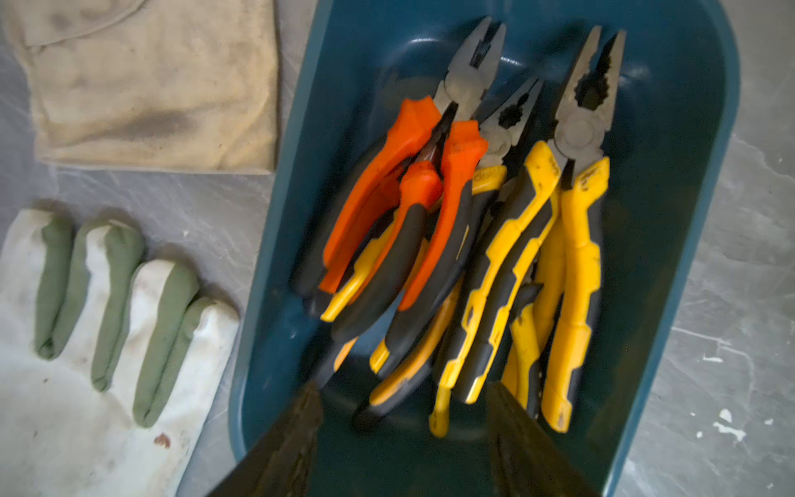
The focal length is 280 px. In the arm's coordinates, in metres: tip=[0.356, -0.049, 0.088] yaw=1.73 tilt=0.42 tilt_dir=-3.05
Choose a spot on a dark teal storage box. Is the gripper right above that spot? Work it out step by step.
Dark teal storage box: at (382, 47)
Where the gripper would land: (398, 357)
Error right in the picture ~ -0.008 m
Error up in the picture ~ 0.145 m
Picture right, in the arm's axes = (cos(yaw), sin(yaw)) = (cos(1.73), sin(1.73)) = (-0.159, 0.987)
Picture up, in the arm's axes = (-sin(yaw), cos(yaw)) = (-0.987, -0.159)
Move = error right * picture right + error up * picture up = -0.008 * (-0.159, 0.987) + 0.145 * (-0.987, -0.159) = (-0.142, -0.031) m
Goal = tip + move = (0.356, -0.049) + (-0.142, -0.031) = (0.214, -0.080) m
Distance to move = sqrt((-0.142)**2 + (-0.031)**2) = 0.145 m
Lined up (within 0.02 m)? 0.145 >= 0.02, so no
